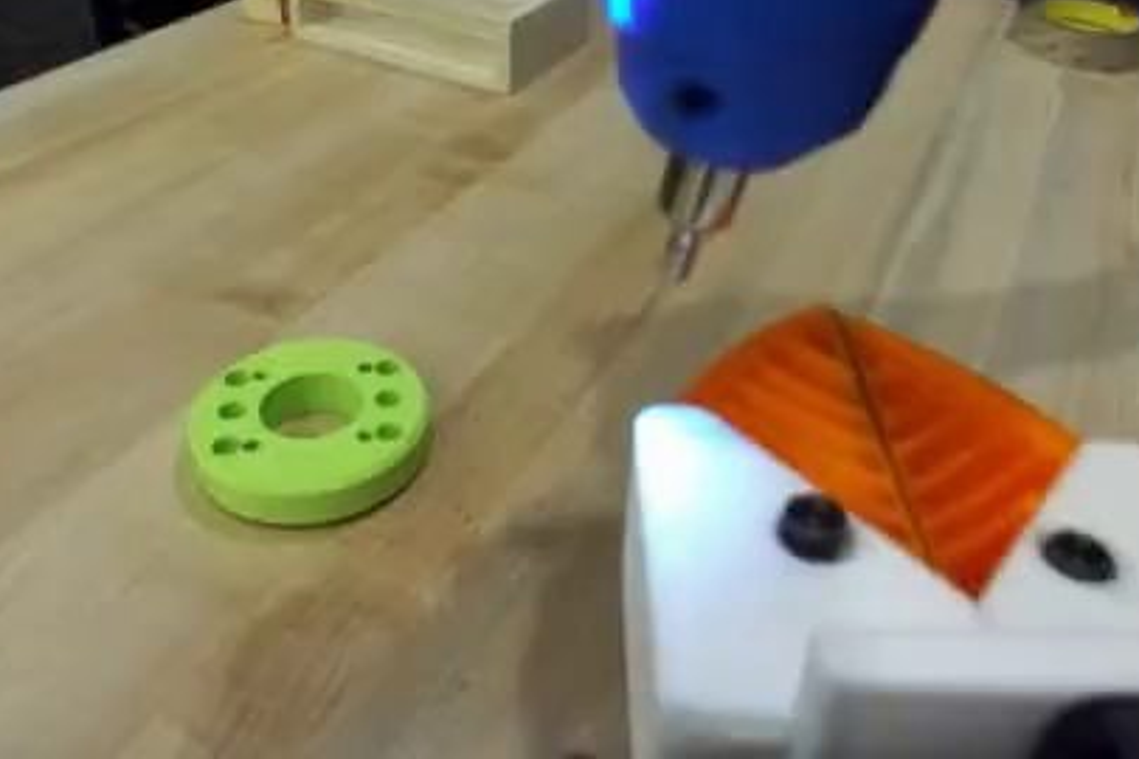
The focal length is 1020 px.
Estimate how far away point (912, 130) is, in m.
0.666
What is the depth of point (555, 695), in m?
0.314
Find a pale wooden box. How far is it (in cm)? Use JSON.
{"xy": [473, 18], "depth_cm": 68.3}
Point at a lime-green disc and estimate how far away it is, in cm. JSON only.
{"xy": [299, 476], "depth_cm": 35.7}
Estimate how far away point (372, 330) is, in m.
0.460
